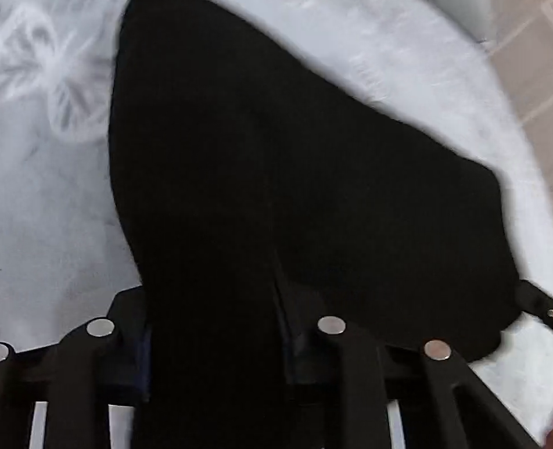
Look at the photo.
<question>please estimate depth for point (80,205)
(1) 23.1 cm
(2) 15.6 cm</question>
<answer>(2) 15.6 cm</answer>
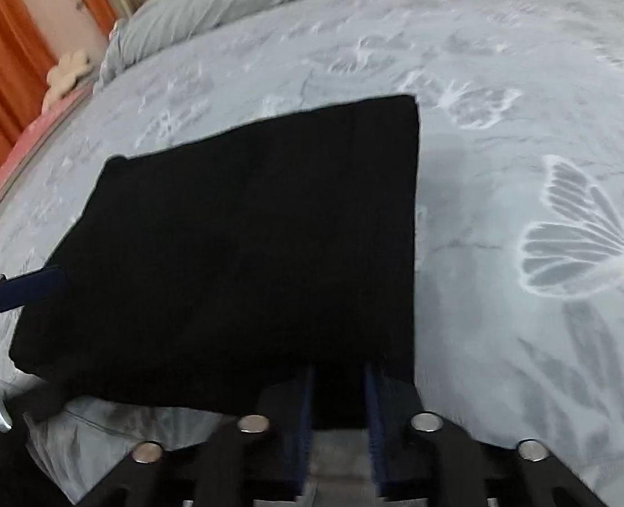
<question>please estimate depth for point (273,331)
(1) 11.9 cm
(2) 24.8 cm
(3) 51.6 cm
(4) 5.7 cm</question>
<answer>(1) 11.9 cm</answer>
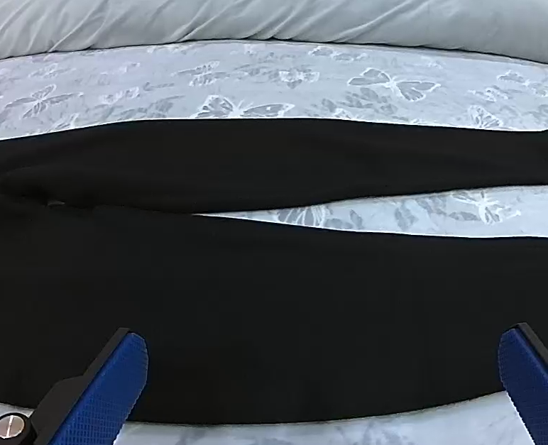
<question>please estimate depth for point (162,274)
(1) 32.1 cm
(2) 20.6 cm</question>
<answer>(1) 32.1 cm</answer>
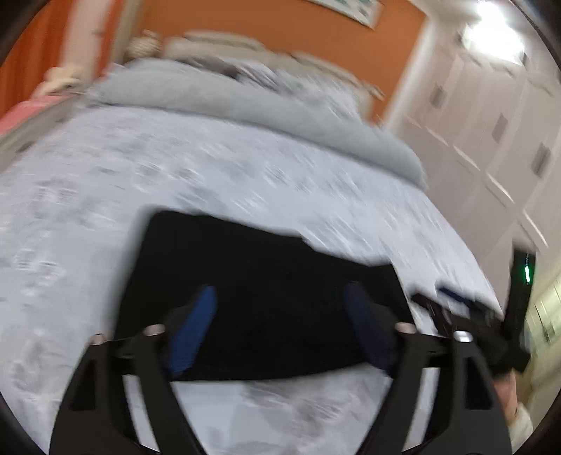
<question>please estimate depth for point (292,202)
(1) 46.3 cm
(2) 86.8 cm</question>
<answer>(1) 46.3 cm</answer>
